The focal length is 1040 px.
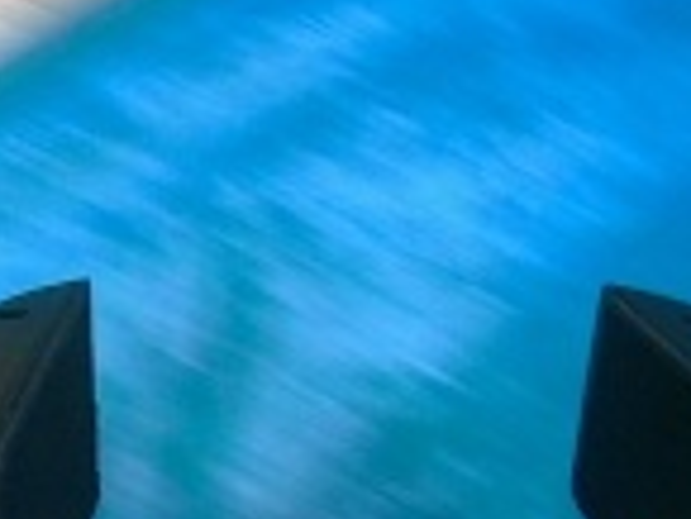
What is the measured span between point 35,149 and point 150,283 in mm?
23

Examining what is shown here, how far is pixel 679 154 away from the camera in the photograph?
150 mm

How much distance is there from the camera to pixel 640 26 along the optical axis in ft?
0.511

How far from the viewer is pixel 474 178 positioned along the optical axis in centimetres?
14.2

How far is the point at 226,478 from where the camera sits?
0.121 meters

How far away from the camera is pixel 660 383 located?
0.289 feet

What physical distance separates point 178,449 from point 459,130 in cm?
5.8

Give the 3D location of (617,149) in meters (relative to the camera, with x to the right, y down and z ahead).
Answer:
(0.037, -0.015, 0.148)

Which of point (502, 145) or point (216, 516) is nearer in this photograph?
point (216, 516)

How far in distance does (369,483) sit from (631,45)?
0.245ft

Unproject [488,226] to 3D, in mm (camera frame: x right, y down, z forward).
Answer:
(18, -4, 140)

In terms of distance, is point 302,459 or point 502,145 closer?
point 302,459

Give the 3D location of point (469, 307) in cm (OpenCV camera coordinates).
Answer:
(1.5, 0.6, 13.5)

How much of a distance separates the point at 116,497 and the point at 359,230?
4.6 centimetres

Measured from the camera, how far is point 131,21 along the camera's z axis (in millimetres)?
138

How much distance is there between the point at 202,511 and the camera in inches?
4.68

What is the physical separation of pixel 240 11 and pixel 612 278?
6.1cm

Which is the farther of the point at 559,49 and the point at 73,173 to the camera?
the point at 559,49

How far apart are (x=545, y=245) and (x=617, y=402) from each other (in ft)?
0.158

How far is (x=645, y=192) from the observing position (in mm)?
147

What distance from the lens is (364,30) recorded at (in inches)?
5.73
